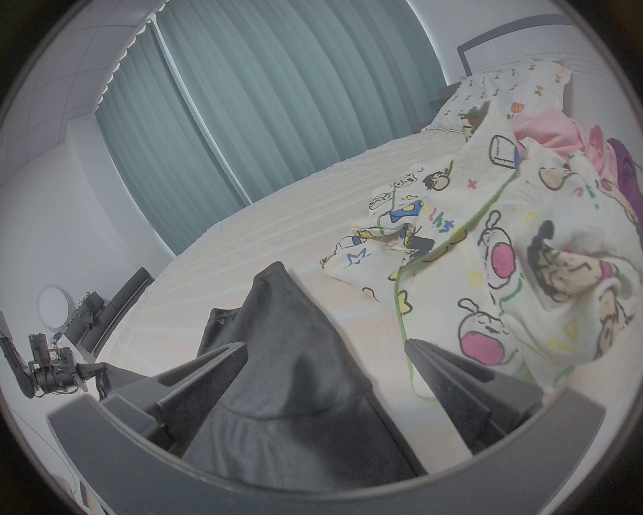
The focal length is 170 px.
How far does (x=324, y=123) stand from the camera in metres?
1.019

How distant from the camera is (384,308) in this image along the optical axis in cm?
12.5

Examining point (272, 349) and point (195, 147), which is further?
point (195, 147)

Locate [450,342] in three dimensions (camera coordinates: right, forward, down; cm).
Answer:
(7.3, 7.7, 4.8)

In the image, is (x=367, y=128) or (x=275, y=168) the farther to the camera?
(x=275, y=168)

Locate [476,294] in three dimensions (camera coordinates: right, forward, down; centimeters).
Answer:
(9.5, 8.3, 2.3)

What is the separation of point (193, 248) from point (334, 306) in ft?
3.403

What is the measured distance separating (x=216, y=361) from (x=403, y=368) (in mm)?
101

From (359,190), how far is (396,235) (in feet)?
0.764

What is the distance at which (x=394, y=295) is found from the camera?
0.366ft

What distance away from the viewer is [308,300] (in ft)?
0.494

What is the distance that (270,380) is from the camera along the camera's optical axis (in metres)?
0.107

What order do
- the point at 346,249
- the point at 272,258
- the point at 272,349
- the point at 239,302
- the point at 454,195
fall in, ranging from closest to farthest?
the point at 454,195
the point at 272,349
the point at 346,249
the point at 239,302
the point at 272,258

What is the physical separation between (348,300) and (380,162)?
514 mm

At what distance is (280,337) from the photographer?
5.34 inches

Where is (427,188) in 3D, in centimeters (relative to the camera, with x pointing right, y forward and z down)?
(13.2, 18.7, -8.6)

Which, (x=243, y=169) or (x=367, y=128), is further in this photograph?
(x=243, y=169)

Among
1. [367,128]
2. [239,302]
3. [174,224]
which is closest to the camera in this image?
[239,302]

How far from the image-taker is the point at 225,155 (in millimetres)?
1189

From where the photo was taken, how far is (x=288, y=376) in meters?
0.106

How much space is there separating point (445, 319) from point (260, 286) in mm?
161

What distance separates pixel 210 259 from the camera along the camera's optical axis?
0.472 metres

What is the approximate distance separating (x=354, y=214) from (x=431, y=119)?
1.359 meters
